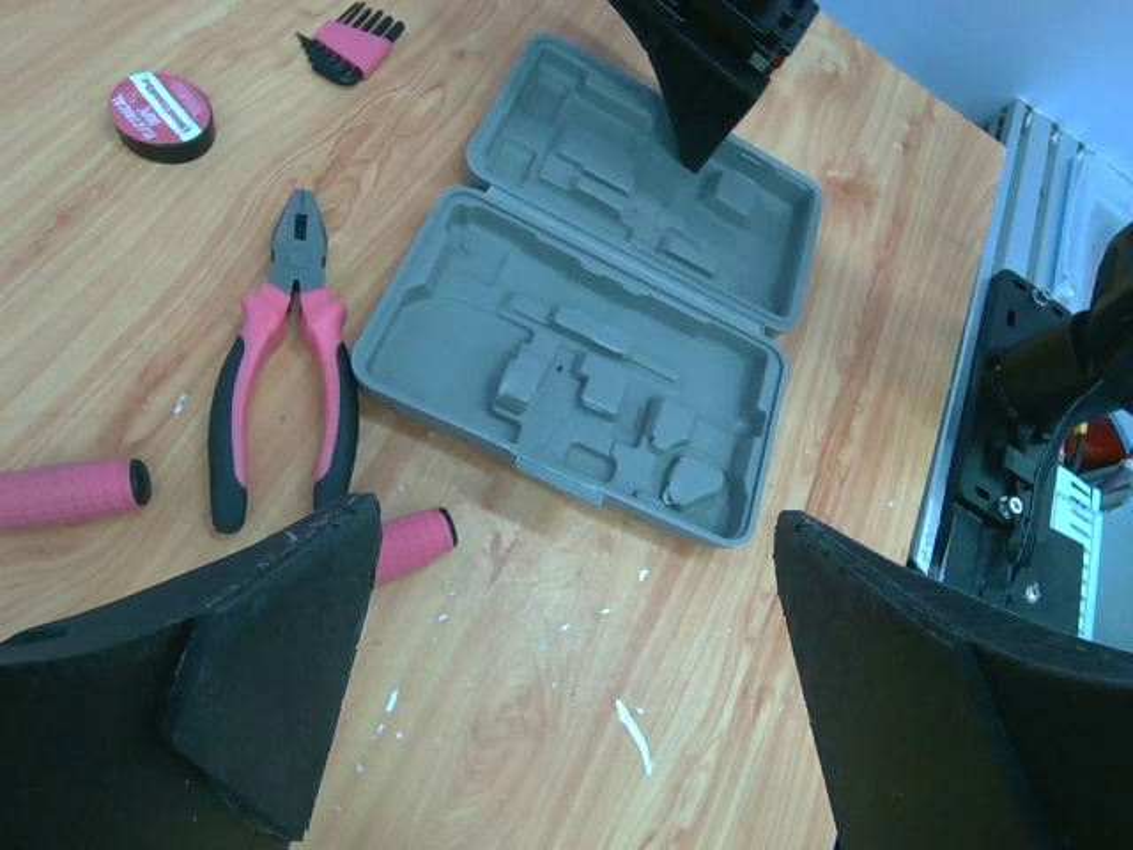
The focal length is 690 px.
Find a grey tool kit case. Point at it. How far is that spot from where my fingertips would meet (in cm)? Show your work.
Where the fingertips would meet: pixel (574, 517), depth ≈ 14.9 cm
Grey tool kit case: pixel (585, 309), depth ≈ 36.6 cm
Forward = object depth - fingertip depth = 36.6 - 14.9 = 21.7 cm
Right of the fingertips ≈ 0.5 cm
Down from the fingertips ≈ -8.3 cm
Distance = √(forward² + right² + down²) = √(21.7² + 0.5² + (-8.3)²) = 23.2 cm
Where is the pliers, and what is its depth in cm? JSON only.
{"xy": [296, 273], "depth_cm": 30.7}
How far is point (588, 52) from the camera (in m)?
0.407
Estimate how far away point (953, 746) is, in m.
0.076
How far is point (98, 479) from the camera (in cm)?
25.0
